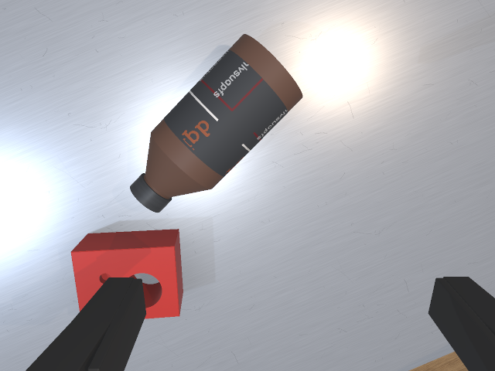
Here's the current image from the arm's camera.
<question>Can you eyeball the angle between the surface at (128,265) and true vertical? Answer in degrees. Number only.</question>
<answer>90</answer>
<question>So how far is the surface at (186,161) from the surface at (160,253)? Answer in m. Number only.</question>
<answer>0.084</answer>
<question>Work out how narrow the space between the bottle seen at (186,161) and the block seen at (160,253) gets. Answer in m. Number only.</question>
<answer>0.027</answer>
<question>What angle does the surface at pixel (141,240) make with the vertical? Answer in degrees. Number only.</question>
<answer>0</answer>
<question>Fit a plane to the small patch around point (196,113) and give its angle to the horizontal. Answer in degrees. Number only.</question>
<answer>32</answer>
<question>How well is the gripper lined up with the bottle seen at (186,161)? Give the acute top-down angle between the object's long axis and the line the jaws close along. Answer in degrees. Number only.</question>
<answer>45</answer>
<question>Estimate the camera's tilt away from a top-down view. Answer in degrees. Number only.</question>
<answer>15</answer>
